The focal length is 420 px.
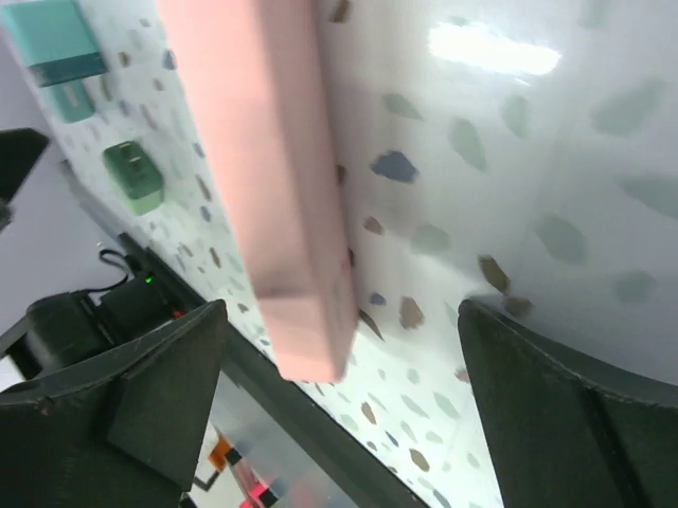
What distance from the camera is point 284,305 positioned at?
0.158m

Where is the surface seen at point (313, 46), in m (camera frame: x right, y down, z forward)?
(-0.011, -0.068, 0.132)

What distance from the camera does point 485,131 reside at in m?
0.110

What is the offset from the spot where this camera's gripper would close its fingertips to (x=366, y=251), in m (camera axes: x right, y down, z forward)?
(0.009, -0.022, 0.027)

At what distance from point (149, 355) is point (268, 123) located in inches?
2.64

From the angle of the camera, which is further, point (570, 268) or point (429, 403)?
point (429, 403)

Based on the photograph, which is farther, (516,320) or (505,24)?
(516,320)

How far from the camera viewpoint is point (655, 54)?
7.7 centimetres

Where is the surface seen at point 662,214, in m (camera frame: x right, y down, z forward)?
(0.069, -0.010, 0.090)

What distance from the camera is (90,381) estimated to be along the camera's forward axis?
76mm

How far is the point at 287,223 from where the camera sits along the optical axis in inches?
5.24

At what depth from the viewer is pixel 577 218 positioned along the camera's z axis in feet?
0.342

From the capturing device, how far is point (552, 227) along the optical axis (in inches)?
4.34

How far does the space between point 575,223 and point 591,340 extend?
0.038 m

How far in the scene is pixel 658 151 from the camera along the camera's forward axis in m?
0.085

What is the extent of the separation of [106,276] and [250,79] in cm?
75.4

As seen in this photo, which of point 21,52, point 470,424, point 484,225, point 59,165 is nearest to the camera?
point 484,225

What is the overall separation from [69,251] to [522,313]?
74.2cm

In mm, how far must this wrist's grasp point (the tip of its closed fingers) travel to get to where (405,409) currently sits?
104

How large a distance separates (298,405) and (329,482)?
11.2 cm

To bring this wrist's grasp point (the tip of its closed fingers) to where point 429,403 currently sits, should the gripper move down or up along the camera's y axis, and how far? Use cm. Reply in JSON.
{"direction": "down", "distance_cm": 5.3}

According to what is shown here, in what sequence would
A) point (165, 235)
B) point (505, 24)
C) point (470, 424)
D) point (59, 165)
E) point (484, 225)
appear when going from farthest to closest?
point (59, 165) → point (165, 235) → point (470, 424) → point (484, 225) → point (505, 24)

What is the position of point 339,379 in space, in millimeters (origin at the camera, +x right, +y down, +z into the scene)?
(-3, 51, 178)

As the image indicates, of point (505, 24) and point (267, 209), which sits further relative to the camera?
point (267, 209)

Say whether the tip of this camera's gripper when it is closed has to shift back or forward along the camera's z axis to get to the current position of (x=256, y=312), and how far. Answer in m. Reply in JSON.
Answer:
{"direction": "forward", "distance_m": 0.171}

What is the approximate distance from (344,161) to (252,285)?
0.058 metres

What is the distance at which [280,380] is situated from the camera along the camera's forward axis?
0.358 meters
